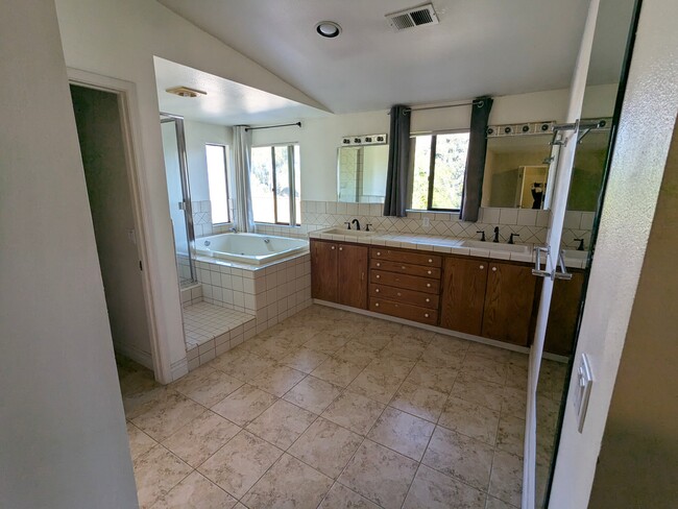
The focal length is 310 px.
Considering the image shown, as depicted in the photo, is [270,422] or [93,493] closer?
[93,493]

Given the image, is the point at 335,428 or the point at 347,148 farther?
the point at 347,148

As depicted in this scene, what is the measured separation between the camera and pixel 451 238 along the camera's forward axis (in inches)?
132

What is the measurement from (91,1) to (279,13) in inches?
39.8

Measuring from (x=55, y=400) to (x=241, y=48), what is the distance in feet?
8.45

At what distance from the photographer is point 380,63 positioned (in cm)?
257

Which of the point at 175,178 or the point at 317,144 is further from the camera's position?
the point at 317,144

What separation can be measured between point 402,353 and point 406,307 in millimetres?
574

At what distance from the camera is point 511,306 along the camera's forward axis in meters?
2.70

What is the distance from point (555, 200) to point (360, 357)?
6.41 feet

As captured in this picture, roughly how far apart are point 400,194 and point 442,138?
0.72m

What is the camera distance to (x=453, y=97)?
3088 mm

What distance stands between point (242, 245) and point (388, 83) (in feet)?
9.47

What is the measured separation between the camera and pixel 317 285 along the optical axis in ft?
12.3

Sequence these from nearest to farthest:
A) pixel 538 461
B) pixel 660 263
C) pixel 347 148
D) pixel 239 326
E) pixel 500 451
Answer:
pixel 660 263 < pixel 538 461 < pixel 500 451 < pixel 239 326 < pixel 347 148

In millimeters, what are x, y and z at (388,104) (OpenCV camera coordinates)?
(536, -1620, 3408)

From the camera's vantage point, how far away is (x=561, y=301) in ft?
4.15

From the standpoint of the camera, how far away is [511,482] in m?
1.58

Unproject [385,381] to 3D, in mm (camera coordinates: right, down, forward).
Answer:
(349, 954, 2369)

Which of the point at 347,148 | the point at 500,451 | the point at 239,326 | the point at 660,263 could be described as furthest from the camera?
the point at 347,148

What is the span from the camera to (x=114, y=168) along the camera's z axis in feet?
7.36

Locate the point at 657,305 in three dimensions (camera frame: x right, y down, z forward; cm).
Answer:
(40, 6, 40)

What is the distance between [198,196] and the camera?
429 cm
